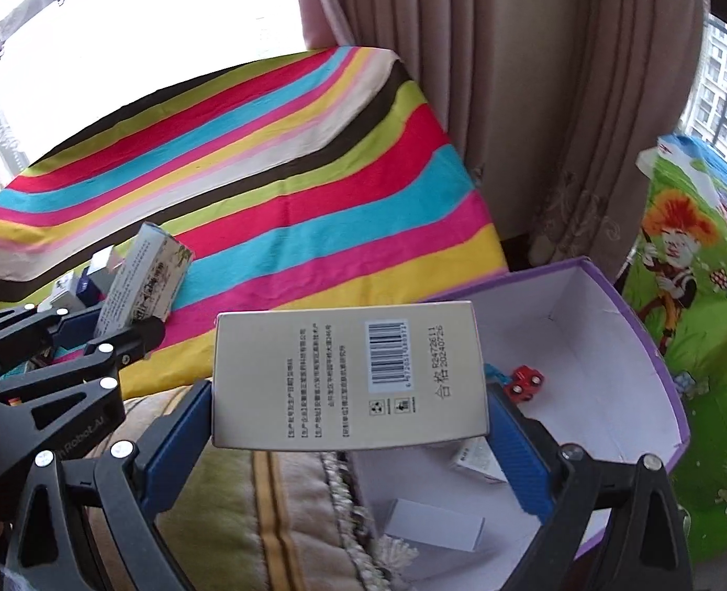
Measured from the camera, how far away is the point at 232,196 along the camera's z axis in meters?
0.405

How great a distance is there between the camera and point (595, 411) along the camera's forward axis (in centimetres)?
29.3

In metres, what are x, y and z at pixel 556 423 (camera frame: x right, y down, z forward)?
(0.217, 0.143, 0.295)

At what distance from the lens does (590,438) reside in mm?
276

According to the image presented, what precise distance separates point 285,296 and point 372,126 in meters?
0.274

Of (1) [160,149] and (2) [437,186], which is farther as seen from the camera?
(1) [160,149]

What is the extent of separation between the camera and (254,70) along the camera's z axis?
531 mm

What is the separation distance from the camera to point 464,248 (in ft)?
1.047

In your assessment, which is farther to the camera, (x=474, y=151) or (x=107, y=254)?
(x=474, y=151)

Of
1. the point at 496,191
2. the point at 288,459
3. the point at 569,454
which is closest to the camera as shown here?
the point at 569,454

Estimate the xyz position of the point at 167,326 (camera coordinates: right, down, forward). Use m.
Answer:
(-0.194, 0.032, 0.279)

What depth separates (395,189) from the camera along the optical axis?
0.380m

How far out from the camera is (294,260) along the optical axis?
32.1 centimetres

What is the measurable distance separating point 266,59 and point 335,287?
0.575 m

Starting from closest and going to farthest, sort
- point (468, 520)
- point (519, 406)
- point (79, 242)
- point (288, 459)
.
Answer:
1. point (288, 459)
2. point (468, 520)
3. point (519, 406)
4. point (79, 242)

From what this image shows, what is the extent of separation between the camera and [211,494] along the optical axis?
0.119 m

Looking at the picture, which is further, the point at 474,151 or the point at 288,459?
the point at 474,151

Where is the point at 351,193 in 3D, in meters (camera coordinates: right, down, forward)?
(-0.014, -0.127, 0.387)

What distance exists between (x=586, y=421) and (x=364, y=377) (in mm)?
342

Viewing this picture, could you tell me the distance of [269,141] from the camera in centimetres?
47.8

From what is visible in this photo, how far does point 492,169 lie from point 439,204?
526 millimetres

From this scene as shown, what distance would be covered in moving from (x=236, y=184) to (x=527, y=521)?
55.1 cm

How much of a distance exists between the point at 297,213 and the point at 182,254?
0.225 meters
